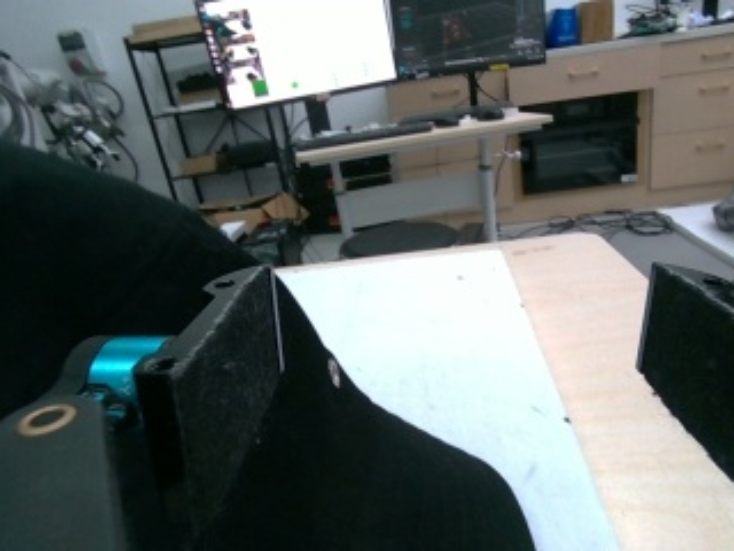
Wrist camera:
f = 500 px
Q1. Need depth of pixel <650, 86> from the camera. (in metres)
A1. 2.315 metres

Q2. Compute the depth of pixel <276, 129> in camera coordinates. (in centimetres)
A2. 327.5 centimetres

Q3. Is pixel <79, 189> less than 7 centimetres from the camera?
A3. no

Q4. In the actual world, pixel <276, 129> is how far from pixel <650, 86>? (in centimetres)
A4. 218.4 centimetres

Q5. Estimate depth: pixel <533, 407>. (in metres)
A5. 0.244 metres

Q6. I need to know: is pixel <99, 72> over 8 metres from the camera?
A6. no

